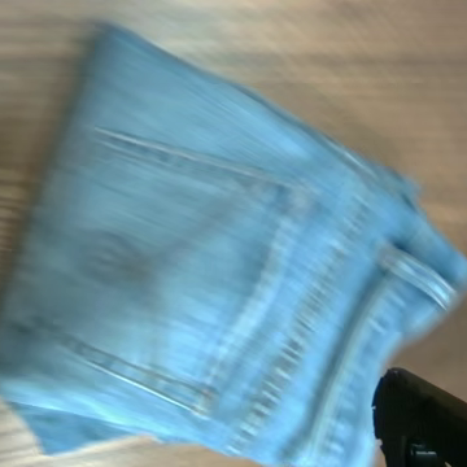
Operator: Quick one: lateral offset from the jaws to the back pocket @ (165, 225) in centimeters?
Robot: Best guess: 0.7 cm to the left.
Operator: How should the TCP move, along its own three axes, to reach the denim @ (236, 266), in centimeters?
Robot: Move 3.3 cm to the right, 5.0 cm down and 13.7 cm forward.
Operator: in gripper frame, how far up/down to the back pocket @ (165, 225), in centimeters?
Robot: It's 2.3 cm down.
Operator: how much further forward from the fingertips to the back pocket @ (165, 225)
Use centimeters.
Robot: About 13.5 cm, forward only.
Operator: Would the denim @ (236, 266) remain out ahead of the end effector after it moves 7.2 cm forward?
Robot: yes
